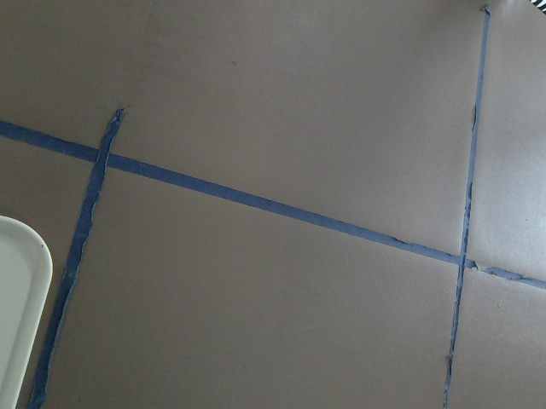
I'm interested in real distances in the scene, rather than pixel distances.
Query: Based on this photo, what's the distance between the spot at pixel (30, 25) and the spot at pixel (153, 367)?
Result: About 10.0 in, straight-line.
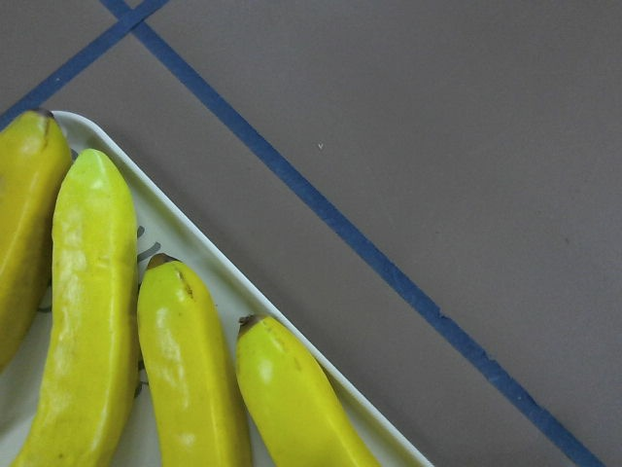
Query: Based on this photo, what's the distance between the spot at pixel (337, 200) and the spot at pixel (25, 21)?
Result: About 8.0 in, straight-line.
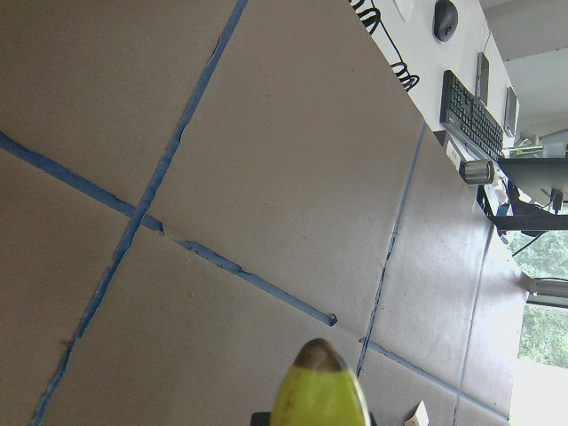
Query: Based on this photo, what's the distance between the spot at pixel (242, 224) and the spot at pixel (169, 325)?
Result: About 4.8 in, straight-line.
